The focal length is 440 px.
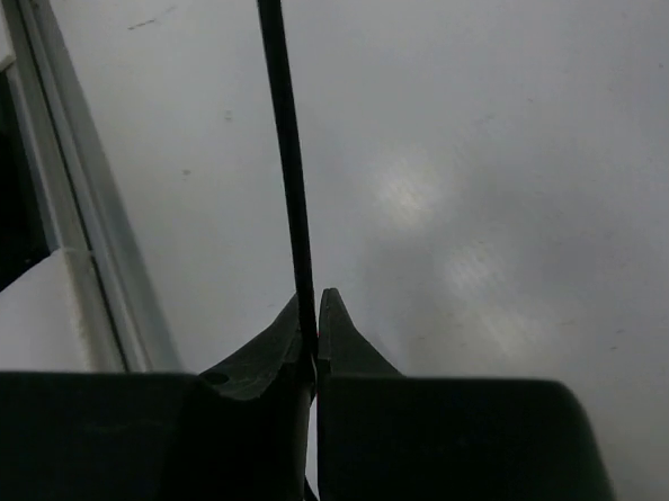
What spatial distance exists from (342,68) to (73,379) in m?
0.232

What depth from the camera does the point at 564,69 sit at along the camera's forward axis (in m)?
0.192

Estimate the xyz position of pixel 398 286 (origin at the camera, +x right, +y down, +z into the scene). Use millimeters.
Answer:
(27, 15, 190)

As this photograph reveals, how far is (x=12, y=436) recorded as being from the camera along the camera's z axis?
0.031 m

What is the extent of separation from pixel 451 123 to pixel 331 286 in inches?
3.70

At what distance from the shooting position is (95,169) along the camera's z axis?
0.288m

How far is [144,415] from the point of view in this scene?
1.25 inches

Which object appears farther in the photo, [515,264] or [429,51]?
[429,51]

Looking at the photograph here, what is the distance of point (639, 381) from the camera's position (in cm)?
15.0

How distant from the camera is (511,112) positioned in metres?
0.195

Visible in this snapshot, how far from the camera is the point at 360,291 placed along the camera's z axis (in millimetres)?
196

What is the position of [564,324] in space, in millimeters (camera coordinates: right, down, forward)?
(85, 28, 163)

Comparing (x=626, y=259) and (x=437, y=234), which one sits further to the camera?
(x=437, y=234)

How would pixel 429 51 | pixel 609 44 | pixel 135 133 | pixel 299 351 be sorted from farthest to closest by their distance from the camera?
pixel 135 133
pixel 429 51
pixel 609 44
pixel 299 351

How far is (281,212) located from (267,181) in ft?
0.067

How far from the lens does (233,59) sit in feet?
0.884

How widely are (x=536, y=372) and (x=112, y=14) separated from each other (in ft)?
1.230

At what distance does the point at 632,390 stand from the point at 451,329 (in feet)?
0.209

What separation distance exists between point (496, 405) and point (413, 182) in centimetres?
17.7

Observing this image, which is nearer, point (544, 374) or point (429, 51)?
point (544, 374)

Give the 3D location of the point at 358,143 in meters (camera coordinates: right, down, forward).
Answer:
(0.012, -0.053, 0.219)

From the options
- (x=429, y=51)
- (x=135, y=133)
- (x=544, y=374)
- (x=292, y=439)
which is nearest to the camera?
(x=292, y=439)

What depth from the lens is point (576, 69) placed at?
0.190m
